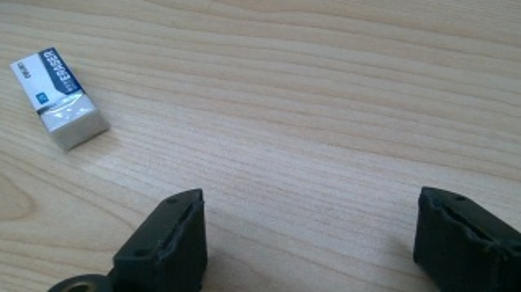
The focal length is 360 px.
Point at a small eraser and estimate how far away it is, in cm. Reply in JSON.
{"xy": [61, 101], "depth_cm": 12.5}
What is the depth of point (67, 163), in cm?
12.5
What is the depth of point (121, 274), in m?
0.062
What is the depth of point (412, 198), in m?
0.118
